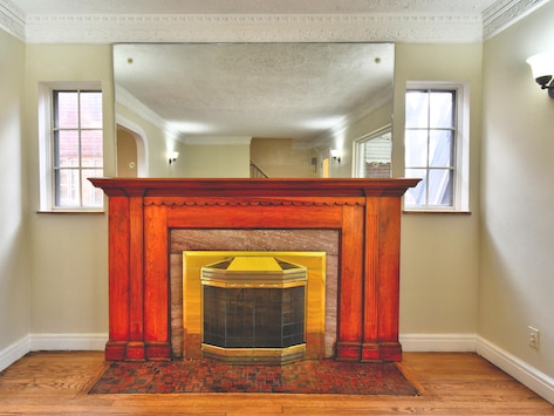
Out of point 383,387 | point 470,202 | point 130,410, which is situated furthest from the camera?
point 470,202

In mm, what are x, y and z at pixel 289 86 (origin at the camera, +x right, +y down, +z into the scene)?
(84, -896, 2447)

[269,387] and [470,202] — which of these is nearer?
[269,387]

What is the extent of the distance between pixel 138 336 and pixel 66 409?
0.62 m

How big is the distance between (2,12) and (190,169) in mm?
1625

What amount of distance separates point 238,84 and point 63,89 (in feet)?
4.55

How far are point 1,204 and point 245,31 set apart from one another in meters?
2.10

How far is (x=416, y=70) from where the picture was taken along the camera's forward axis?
258 cm

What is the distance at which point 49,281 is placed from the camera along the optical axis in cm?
239

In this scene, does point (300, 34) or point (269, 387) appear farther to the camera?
point (300, 34)

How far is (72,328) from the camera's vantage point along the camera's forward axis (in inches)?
95.2

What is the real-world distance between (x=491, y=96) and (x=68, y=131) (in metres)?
3.18

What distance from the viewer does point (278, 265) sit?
7.75 feet

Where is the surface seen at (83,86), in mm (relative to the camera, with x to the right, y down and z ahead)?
(-1504, -946, 2430)

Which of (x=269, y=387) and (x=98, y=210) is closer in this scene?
(x=269, y=387)

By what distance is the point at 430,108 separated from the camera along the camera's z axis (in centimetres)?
270

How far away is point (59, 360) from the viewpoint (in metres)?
2.25

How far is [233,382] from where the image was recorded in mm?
2080

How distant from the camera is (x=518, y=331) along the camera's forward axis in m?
2.32

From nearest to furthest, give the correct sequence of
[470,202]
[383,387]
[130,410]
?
[130,410] < [383,387] < [470,202]

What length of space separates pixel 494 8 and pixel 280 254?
2258 mm

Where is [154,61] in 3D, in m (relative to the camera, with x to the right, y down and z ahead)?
(-0.92, -1.08, 2.37)

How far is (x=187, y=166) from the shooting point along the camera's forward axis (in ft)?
7.86
